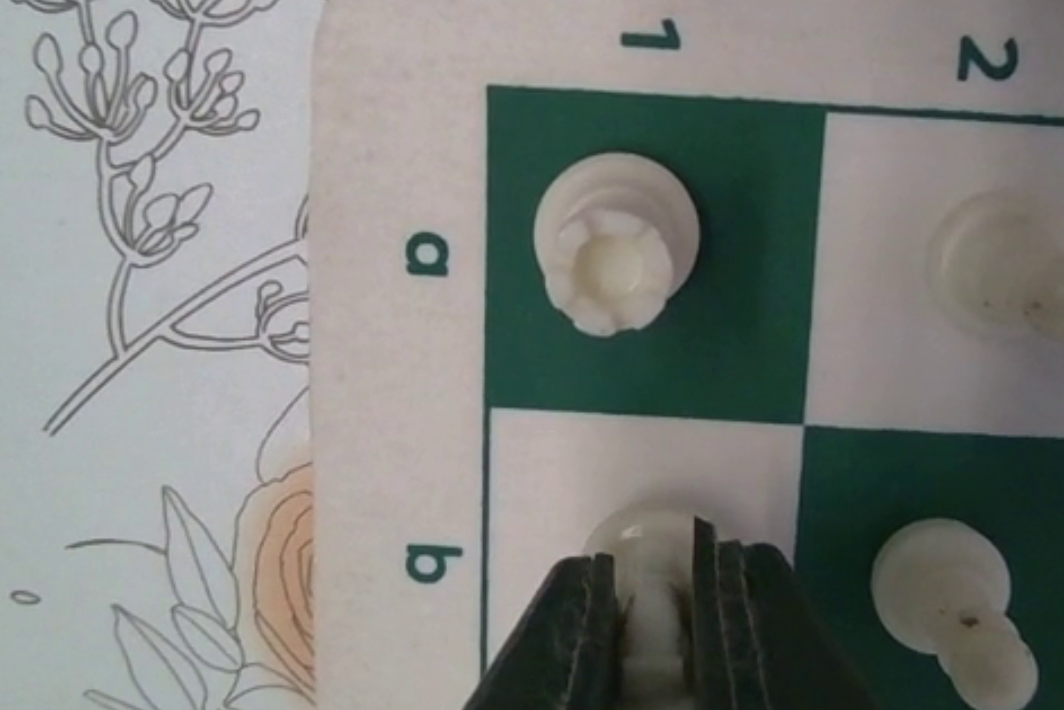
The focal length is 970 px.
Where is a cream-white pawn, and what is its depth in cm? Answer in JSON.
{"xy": [943, 580], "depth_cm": 11.0}
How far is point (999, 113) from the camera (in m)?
0.107
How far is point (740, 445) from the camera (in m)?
0.114
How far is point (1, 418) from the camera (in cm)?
11.5
